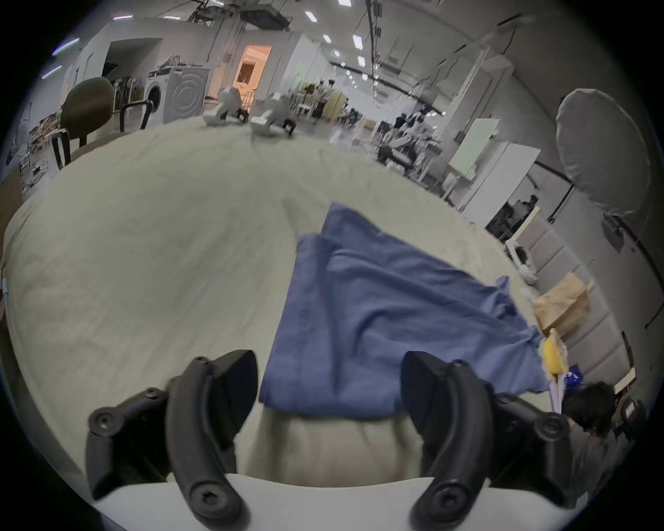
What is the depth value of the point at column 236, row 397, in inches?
2.9 in
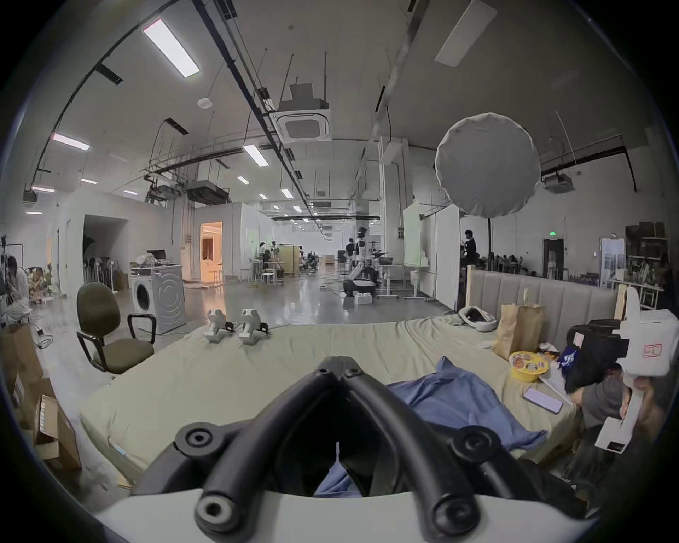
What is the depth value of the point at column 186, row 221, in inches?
231.3 in
